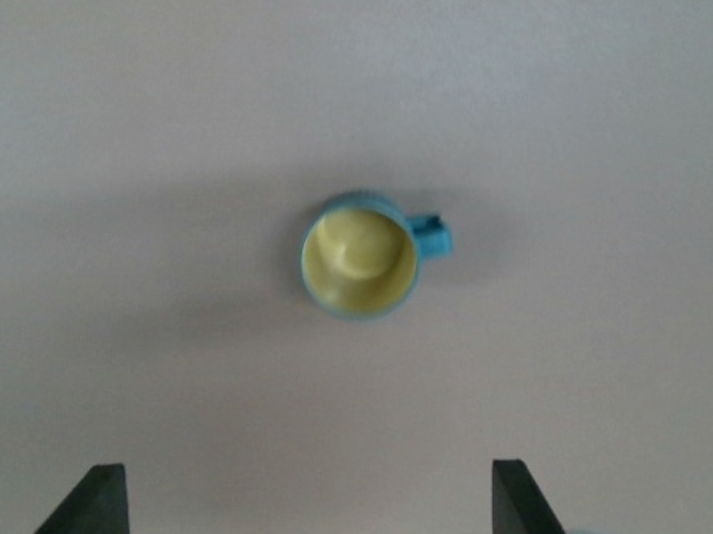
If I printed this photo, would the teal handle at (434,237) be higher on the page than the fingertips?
yes
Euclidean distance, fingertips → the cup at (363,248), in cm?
34.5cm
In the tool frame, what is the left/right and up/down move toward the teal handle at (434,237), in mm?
77mm right; 31mm up
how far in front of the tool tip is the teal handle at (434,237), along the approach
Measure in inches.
12.4in
